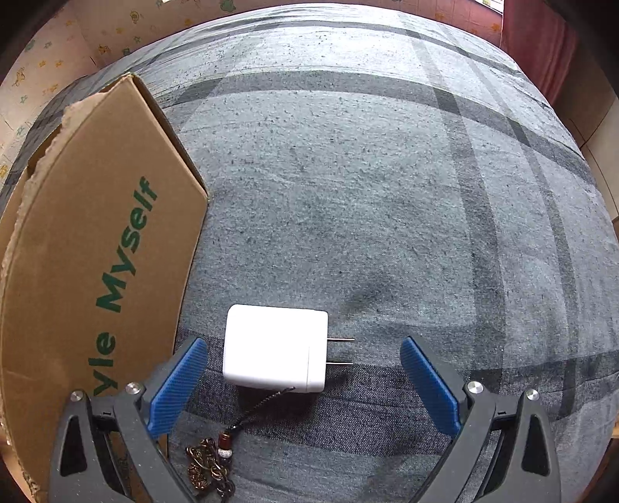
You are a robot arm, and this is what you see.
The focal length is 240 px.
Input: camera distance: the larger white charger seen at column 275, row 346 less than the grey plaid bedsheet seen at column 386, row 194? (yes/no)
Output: Yes
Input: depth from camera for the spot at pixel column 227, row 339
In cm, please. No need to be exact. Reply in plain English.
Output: 11 centimeters.
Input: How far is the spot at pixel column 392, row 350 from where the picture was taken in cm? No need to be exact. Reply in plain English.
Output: About 12 centimeters.
